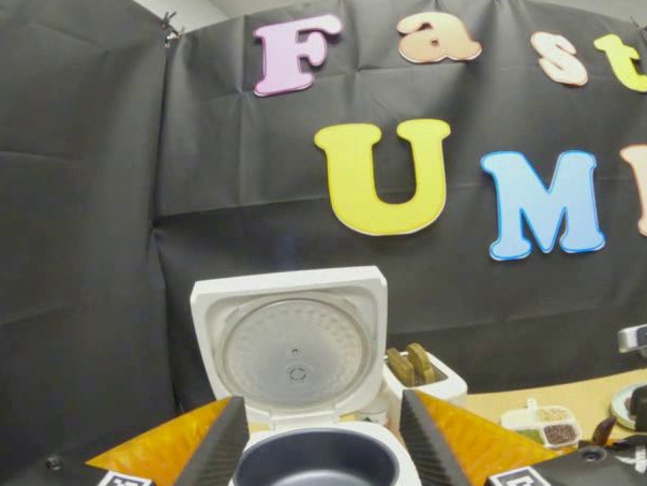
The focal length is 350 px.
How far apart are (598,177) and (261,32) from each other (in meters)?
1.188

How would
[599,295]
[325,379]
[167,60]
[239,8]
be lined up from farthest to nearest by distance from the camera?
[239,8] → [167,60] → [599,295] → [325,379]

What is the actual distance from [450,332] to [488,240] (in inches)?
11.64

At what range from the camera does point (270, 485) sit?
39.5cm

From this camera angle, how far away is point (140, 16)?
2.842 ft

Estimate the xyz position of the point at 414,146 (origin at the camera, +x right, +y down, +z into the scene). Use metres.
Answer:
(0.239, -0.290, 0.851)

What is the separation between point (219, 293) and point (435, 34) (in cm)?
102.8

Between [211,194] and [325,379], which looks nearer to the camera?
[325,379]

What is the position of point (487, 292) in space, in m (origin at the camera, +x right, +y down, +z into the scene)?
(0.439, 0.148, 0.831)

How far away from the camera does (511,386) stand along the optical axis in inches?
32.03

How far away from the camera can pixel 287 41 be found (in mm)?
934

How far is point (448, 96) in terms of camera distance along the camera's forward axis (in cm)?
83.7

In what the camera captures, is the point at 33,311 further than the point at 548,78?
No

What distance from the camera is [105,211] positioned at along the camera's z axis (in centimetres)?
79.6

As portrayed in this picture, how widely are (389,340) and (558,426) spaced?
0.522 meters

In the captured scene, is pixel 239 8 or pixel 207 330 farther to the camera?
pixel 239 8

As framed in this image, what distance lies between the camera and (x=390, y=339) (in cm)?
88.5

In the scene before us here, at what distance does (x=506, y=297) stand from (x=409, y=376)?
414mm

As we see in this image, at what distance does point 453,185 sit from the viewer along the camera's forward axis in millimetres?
841

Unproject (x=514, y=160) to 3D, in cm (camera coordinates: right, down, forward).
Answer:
(51.7, -25.6, 80.0)

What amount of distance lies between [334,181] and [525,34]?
2.845ft

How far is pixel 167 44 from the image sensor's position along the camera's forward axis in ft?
3.391

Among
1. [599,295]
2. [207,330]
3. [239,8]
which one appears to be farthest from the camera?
[239,8]
